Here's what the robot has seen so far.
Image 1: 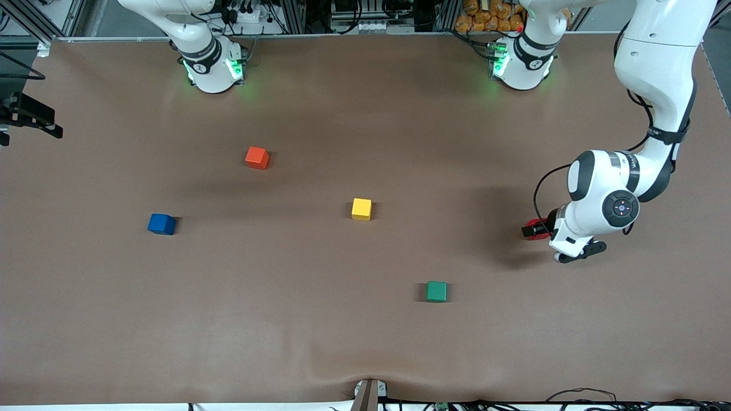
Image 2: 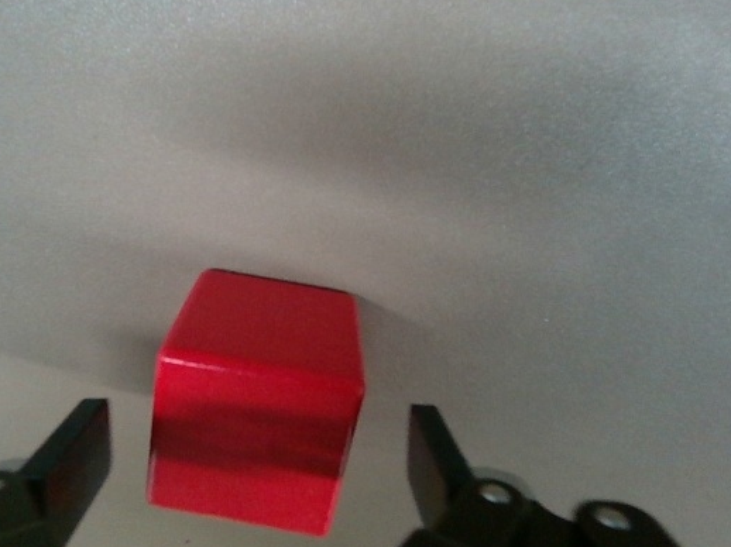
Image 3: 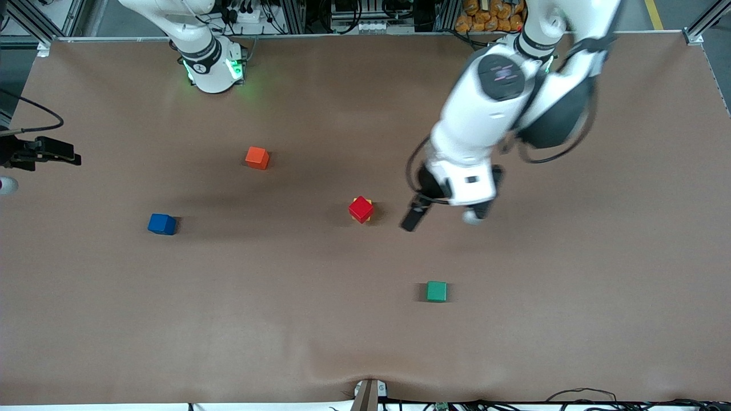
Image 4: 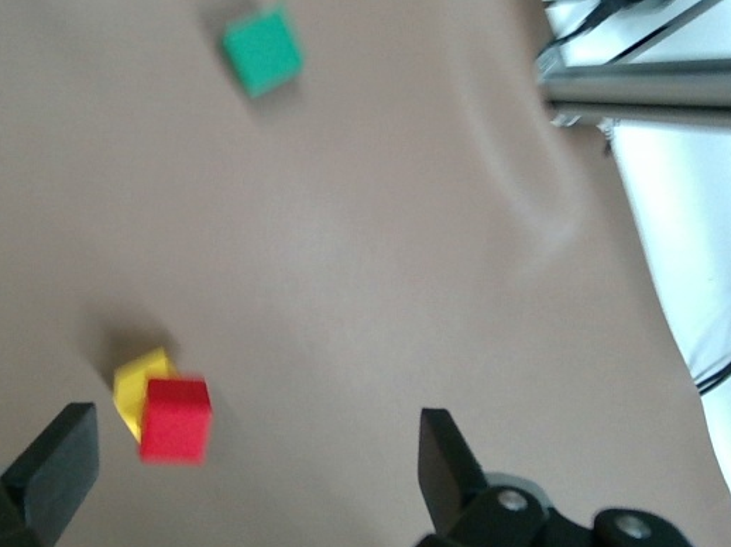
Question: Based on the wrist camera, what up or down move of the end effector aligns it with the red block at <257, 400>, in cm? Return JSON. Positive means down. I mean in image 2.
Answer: {"down_cm": -2.7}

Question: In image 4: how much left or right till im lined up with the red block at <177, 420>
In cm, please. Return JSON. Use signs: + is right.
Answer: {"right_cm": -8.0}

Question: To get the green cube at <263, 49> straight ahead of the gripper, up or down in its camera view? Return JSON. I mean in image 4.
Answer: {"answer": "up"}

